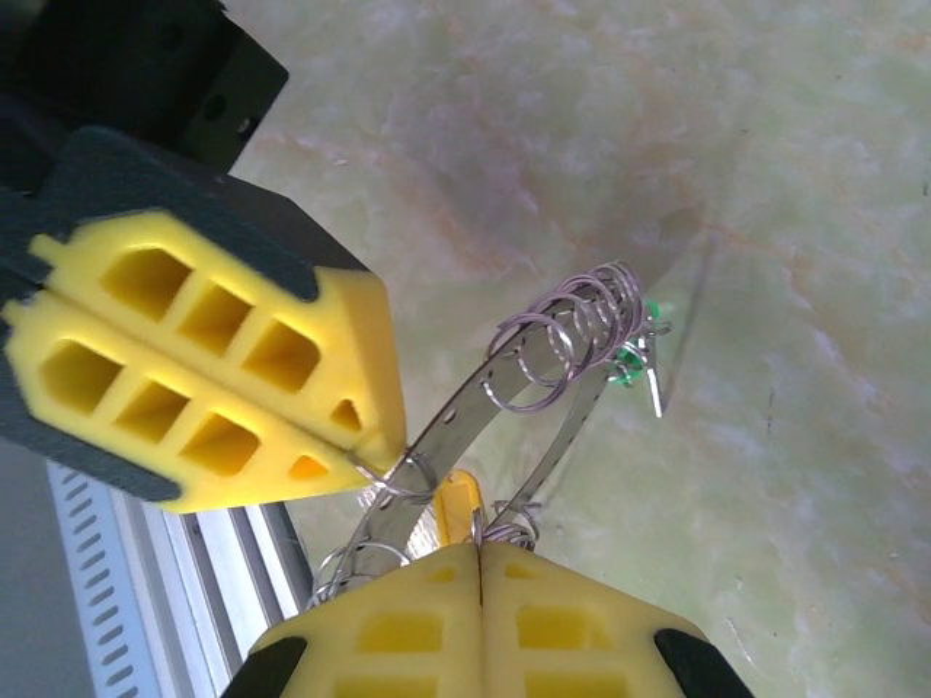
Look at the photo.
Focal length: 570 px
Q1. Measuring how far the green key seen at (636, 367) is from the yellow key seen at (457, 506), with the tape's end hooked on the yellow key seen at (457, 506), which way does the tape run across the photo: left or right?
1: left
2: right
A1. 2

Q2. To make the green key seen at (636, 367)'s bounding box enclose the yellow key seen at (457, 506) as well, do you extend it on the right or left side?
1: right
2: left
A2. 2

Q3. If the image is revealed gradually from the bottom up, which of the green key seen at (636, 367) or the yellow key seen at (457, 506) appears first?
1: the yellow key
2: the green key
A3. 1

